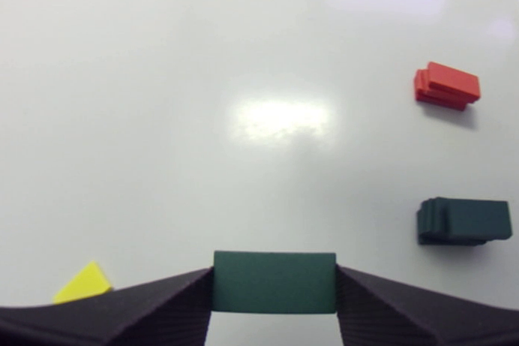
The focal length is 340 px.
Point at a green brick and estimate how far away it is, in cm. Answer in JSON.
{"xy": [274, 283], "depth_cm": 14.5}
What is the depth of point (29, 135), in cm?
23.3
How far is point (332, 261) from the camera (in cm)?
14.8
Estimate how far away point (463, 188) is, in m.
0.20
